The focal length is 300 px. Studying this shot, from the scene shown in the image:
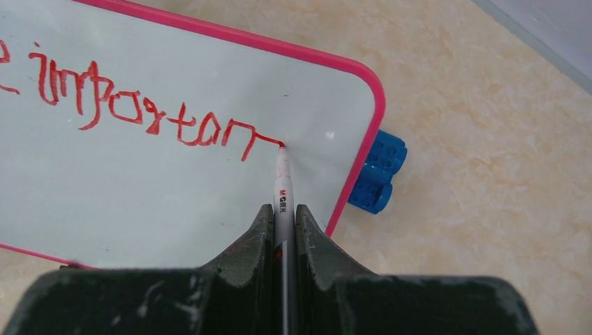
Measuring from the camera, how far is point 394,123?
0.388 m

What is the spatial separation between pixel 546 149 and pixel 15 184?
1.928 feet

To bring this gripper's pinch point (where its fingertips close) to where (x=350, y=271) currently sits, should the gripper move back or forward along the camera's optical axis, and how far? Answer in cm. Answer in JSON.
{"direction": "back", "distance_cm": 7.6}

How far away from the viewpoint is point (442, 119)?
0.391 metres

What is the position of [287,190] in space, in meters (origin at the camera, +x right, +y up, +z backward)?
(-0.004, -0.010, -0.148)

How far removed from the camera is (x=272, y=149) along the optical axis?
0.194 m

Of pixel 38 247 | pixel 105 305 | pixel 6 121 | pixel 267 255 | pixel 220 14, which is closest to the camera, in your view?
pixel 105 305

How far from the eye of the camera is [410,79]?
0.397 meters

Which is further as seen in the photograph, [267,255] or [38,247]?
[38,247]

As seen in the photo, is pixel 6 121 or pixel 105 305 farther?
pixel 6 121

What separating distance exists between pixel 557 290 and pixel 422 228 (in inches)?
7.25

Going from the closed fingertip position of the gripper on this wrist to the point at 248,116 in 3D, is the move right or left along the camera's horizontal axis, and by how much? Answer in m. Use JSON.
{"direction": "left", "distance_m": 0.025}

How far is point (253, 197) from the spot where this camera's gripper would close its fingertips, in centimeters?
7.7

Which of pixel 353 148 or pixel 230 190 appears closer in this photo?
pixel 353 148

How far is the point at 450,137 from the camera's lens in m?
0.389

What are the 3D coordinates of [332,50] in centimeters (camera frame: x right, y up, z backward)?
(4.8, 15.7, -39.7)

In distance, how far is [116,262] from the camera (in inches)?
12.13

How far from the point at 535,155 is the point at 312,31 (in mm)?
335

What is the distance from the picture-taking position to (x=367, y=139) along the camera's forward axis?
0.589 ft

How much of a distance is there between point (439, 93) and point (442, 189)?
12.6 centimetres

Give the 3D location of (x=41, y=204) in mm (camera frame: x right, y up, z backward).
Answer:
(-229, -32, -268)

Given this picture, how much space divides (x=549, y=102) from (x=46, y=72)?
1.778ft

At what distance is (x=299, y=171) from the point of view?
0.201 meters

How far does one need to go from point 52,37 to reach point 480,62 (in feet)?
1.506

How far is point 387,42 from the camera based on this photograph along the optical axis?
1.318 ft

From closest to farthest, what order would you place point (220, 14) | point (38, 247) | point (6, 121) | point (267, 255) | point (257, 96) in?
point (267, 255)
point (257, 96)
point (6, 121)
point (38, 247)
point (220, 14)

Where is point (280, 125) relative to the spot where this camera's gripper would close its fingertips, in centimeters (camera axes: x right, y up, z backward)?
(-0.5, 4.7, -3.3)
